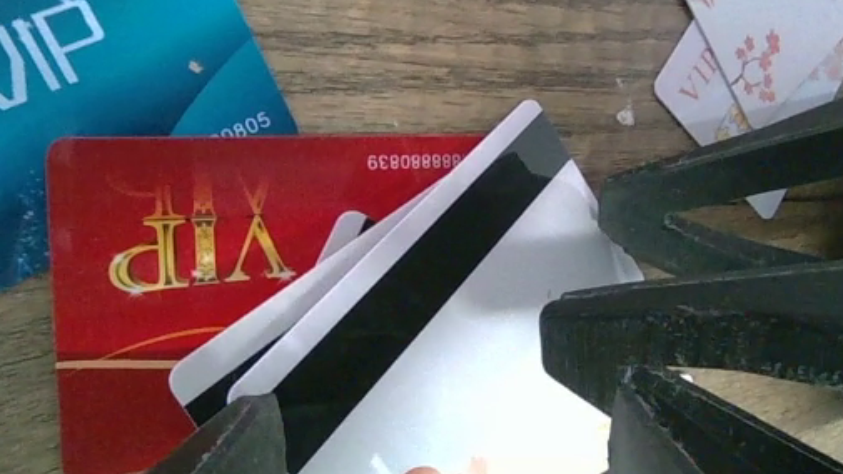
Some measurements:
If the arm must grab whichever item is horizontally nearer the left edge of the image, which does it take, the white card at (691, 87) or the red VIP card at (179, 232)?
The red VIP card
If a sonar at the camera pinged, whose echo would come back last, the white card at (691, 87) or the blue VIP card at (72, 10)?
The white card
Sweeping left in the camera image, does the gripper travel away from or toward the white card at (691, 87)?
Away from
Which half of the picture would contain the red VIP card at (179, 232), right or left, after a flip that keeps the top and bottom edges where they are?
Right
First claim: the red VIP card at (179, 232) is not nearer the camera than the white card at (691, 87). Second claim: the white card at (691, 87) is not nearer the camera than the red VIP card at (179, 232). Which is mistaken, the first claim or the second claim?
The first claim
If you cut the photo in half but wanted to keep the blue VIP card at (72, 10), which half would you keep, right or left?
Left
